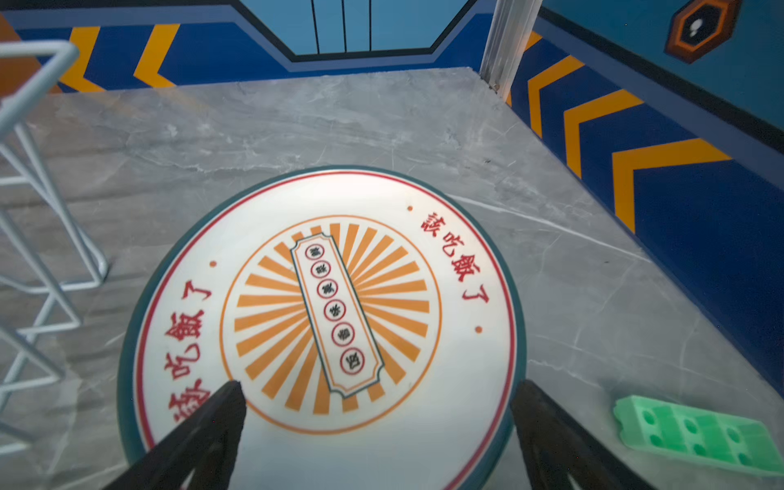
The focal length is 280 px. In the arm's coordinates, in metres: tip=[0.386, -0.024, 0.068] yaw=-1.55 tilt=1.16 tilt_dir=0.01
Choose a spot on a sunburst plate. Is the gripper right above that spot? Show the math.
Sunburst plate: at (323, 305)
Spot straight below the gripper: (378, 410)
Gap right in the picture: about -0.028 m
Gap up in the picture: about 0.045 m
Picture right, in the arm's axes = (cos(yaw), sin(yaw)) = (cos(-1.55), sin(-1.55)) = (0.021, -1.000)
Picture up, in the arm's axes = (-sin(yaw), cos(yaw)) = (1.000, 0.021)
Move = gap right * picture right + gap up * picture up = -0.028 * (0.021, -1.000) + 0.045 * (1.000, 0.021) = (0.044, 0.029) m
Goal = tip + move = (0.386, -0.024) + (0.044, 0.029) = (0.430, 0.005) m
Distance to move = sqrt(0.044^2 + 0.029^2) = 0.053 m
Lined up (within 0.02 m)? 0.053 >= 0.02, so no
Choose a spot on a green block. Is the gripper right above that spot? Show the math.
Green block: at (695, 433)
Spot straight below the gripper: (378, 410)
Gap right in the picture: about 0.149 m
Gap up in the picture: about -0.007 m
Picture right, in the arm's axes = (cos(yaw), sin(yaw)) = (cos(-1.55), sin(-1.55)) = (0.021, -1.000)
Picture up, in the arm's axes = (-sin(yaw), cos(yaw)) = (1.000, 0.021)
Move = gap right * picture right + gap up * picture up = 0.149 * (0.021, -1.000) + (-0.007) * (1.000, 0.021) = (-0.004, -0.149) m
Goal = tip + move = (0.386, -0.024) + (-0.004, -0.149) = (0.382, -0.173) m
Distance to move = sqrt((-0.004)^2 + (-0.149)^2) = 0.149 m
Lined up (within 0.02 m)? 0.149 >= 0.02, so no
